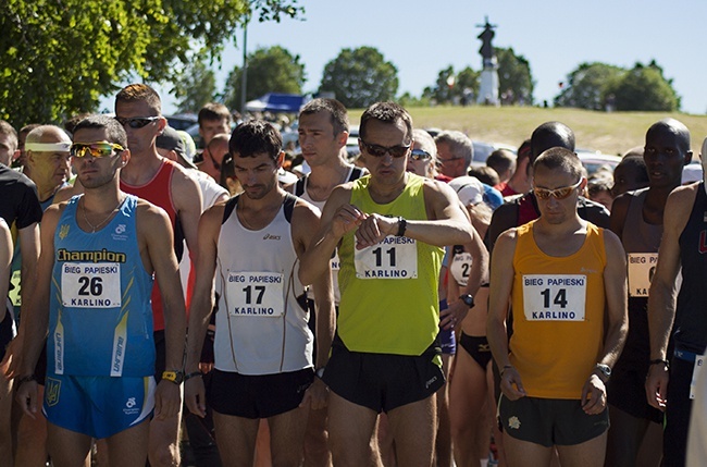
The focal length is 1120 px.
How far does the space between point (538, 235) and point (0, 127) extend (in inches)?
155

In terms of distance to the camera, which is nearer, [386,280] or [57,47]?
[386,280]

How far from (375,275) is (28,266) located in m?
1.86

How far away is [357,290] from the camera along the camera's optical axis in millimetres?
5484

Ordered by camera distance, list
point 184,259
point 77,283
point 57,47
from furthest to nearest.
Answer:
point 57,47, point 184,259, point 77,283

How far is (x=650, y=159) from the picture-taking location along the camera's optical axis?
6258mm

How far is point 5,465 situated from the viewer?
20.9 ft

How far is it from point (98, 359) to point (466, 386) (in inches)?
106

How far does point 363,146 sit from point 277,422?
1428 mm

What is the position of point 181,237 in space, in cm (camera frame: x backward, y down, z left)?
(-604, 2, 93)

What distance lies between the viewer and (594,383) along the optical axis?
17.4ft

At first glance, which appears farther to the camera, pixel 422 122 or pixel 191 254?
pixel 422 122

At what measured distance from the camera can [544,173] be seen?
18.2 ft

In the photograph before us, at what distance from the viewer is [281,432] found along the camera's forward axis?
5566 mm

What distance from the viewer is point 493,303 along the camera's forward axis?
5.69m

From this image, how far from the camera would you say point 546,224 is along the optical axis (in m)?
5.64

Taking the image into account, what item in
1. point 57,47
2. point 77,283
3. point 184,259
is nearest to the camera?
point 77,283

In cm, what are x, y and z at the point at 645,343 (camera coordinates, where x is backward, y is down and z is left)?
(-604, 59, -157)

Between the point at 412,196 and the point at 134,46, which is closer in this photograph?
the point at 412,196

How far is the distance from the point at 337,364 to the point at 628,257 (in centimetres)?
176

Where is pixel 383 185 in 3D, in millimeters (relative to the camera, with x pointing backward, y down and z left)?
(-5570, -237, -148)

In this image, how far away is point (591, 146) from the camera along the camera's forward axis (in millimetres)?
58375

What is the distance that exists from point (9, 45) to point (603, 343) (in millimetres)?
8092
